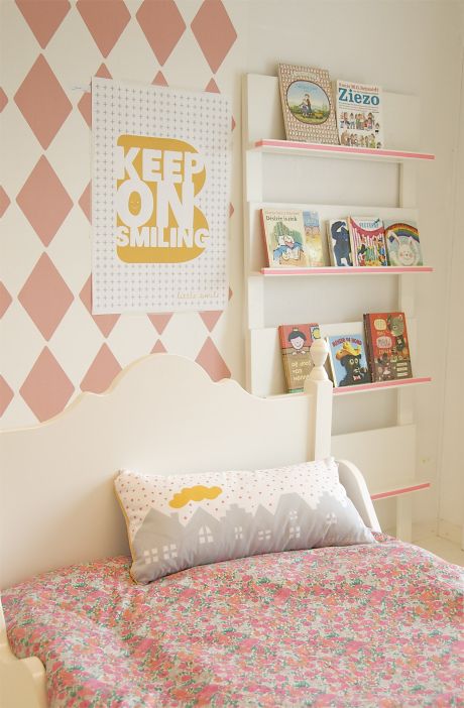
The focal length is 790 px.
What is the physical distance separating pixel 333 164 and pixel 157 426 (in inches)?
54.3

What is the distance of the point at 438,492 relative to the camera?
3.38 metres

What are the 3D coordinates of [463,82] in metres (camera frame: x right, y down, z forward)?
(0.93, -1.09, 3.15)

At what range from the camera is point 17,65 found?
2246 millimetres

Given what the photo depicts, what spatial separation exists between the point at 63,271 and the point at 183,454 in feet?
2.39

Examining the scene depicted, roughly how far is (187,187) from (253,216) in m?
0.25

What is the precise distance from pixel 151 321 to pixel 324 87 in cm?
104

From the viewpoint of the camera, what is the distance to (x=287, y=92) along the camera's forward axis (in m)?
2.71

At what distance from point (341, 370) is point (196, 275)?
660 millimetres

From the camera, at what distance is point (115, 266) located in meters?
2.48

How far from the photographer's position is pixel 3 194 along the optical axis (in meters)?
2.27

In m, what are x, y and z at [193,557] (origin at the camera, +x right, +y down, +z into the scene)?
(-0.09, 0.47, 1.82)

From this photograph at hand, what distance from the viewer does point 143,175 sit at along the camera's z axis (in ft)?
8.20

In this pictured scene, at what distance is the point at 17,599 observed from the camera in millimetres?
1693

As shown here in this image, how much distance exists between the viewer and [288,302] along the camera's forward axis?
9.36 feet

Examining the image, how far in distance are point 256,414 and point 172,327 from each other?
1.96 feet

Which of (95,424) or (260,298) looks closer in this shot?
(95,424)

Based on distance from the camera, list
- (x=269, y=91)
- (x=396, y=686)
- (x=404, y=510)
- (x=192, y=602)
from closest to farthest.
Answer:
(x=396, y=686) → (x=192, y=602) → (x=269, y=91) → (x=404, y=510)

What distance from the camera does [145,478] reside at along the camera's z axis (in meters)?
1.91

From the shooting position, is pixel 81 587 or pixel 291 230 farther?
pixel 291 230

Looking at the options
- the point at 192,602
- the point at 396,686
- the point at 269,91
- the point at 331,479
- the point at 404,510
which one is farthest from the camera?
the point at 404,510

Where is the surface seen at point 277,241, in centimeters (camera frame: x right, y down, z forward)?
(16, -39, 270)

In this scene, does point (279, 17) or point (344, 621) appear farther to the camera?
point (279, 17)
